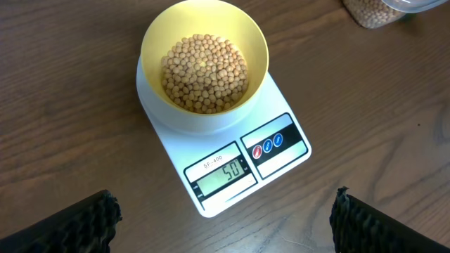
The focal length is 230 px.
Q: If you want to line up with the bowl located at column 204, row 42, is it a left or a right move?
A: left
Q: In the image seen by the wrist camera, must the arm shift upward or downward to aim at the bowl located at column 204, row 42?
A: up
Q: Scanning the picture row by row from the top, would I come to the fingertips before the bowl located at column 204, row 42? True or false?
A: false
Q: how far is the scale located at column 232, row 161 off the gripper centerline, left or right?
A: right: 0.7cm
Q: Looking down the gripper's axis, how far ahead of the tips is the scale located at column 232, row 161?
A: 14.2cm
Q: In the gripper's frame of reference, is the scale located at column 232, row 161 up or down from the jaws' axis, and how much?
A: down: 7.6cm
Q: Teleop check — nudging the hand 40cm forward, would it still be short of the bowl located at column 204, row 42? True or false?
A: false
